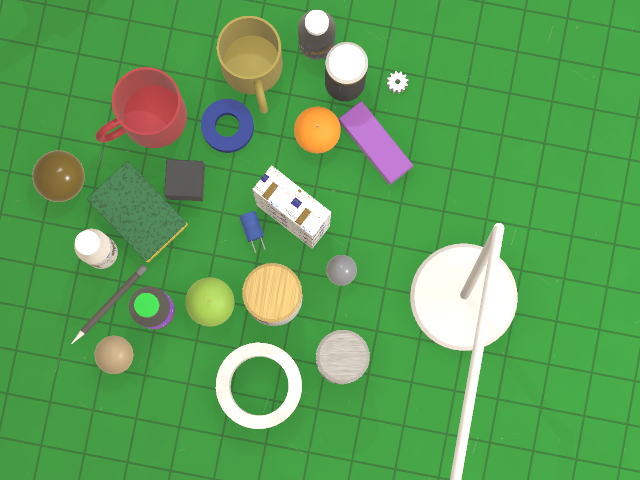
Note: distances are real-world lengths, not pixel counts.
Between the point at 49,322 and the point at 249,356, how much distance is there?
27.1 cm

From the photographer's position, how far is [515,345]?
2195 millimetres

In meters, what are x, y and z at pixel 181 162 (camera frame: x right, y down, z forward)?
(-0.178, -0.100, 2.168)

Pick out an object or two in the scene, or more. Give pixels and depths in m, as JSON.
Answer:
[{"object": "pen", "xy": [110, 302], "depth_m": 2.189}, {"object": "bottle", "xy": [316, 34], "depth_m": 2.117}]

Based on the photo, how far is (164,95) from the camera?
2220 mm

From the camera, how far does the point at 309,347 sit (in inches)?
86.37

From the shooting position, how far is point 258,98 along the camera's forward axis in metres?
2.135

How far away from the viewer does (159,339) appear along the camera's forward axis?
2194mm

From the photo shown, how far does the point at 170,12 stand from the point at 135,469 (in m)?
0.602

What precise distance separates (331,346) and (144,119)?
0.406 meters

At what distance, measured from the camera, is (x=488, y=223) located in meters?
2.210

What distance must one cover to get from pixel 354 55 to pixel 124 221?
0.370 metres

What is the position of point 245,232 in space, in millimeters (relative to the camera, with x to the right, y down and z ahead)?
(-97, -10, 2187)

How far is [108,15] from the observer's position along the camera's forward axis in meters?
2.234

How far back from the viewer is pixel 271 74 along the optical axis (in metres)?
2.146
